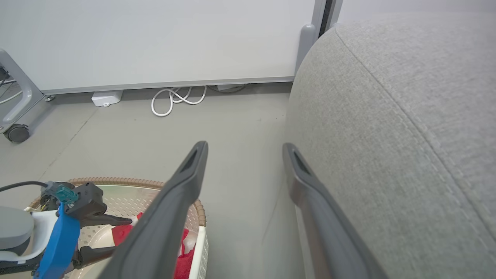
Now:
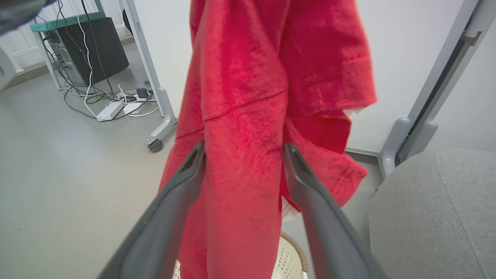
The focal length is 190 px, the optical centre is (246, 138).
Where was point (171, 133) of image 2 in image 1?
[45, 113]
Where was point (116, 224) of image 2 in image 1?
out of view
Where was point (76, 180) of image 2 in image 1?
out of view
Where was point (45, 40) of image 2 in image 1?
out of view
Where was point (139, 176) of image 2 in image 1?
out of view
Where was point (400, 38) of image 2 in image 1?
out of view
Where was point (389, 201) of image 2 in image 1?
[295, 105]
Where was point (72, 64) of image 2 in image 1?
out of view
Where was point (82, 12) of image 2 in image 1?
out of view
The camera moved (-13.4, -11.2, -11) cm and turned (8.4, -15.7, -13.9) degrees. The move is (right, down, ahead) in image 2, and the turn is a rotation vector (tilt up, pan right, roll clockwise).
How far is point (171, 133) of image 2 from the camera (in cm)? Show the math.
In image 1: (45, 113)
Lens distortion: too large to triangulate
Estimated depth ≈ 97.3 cm
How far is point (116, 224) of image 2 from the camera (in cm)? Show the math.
In image 1: out of view, so can't triangulate
Estimated depth ≈ 61.3 cm
